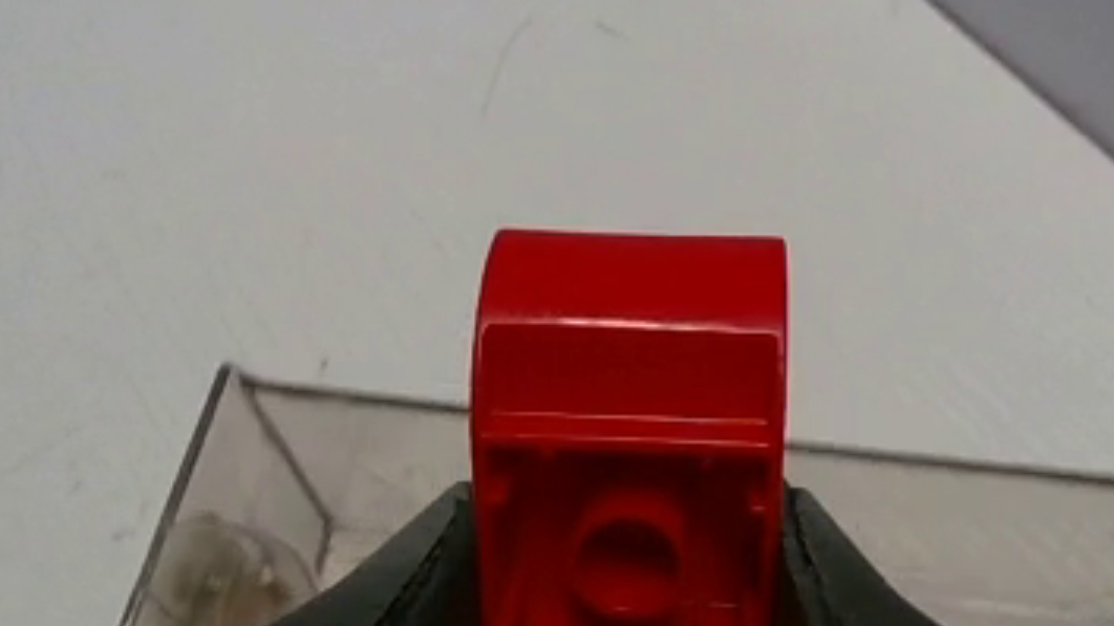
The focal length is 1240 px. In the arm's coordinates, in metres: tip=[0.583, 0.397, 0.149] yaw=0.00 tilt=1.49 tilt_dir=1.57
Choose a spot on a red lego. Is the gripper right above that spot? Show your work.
Red lego: pixel (630, 353)
Spot straight below the gripper: (631, 517)
Gap right in the image ≈ 0.001 m
Gap up in the image ≈ 0.001 m
Image right, in the arm's axes = (cos(yaw), sin(yaw)) = (cos(0.00), sin(0.00)) = (1.000, 0.000)
Image up, in the arm's axes = (-sin(yaw), cos(yaw)) = (0.000, 1.000)
Move = gap right · image right + gap up · image up = 0.001 · (1.000, 0.000) + 0.001 · (0.000, 1.000) = (0.001, 0.001) m
Target = tip + move = (0.583, 0.397) + (0.001, 0.001) = (0.584, 0.398) m
Distance to move = √(0.001² + 0.001²) = 0.001 m
Lined up (within 0.02 m)? 0.001 < 0.02, so yes
